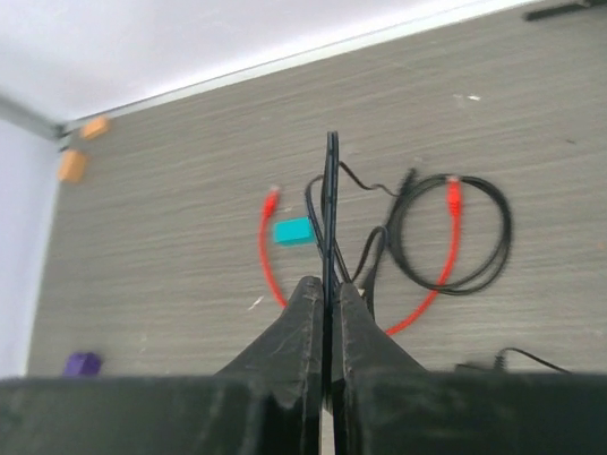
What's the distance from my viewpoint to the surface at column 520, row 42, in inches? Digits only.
20.9
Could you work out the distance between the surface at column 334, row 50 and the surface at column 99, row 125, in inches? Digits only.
17.2
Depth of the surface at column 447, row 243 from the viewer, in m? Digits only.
0.513
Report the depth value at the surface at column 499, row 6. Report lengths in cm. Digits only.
55.3
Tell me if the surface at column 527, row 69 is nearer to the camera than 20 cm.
no
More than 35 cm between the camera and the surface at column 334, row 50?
yes
